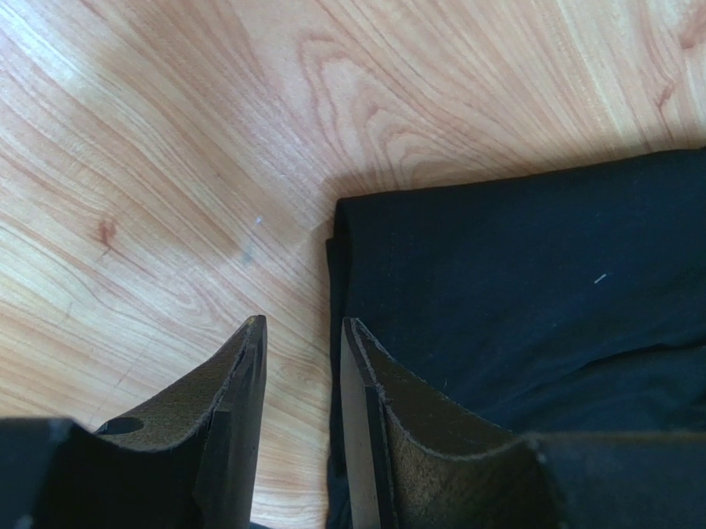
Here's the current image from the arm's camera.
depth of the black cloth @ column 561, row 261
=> about 225 mm
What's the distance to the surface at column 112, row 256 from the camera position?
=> about 149 mm
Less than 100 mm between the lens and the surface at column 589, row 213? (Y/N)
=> N
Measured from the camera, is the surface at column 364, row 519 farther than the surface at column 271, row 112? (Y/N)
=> N
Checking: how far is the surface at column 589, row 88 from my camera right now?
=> about 188 mm
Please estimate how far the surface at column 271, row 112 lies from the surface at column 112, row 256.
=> about 65 mm
